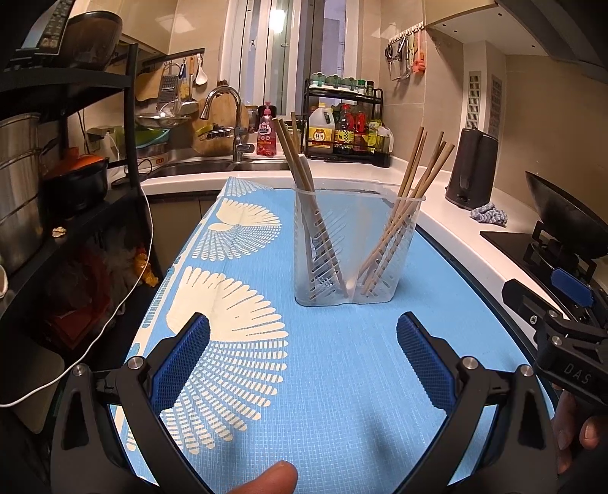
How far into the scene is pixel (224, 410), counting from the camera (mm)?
It's roughly 164 mm from the lens.

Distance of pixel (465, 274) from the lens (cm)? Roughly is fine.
Looks like 36 cm.

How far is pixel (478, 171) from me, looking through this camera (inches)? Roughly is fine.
Estimated at 20 in.

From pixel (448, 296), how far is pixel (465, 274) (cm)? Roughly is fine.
They're about 9 cm apart.

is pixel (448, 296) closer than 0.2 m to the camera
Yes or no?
no

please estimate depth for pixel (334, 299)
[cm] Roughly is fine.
It's 30 cm away.

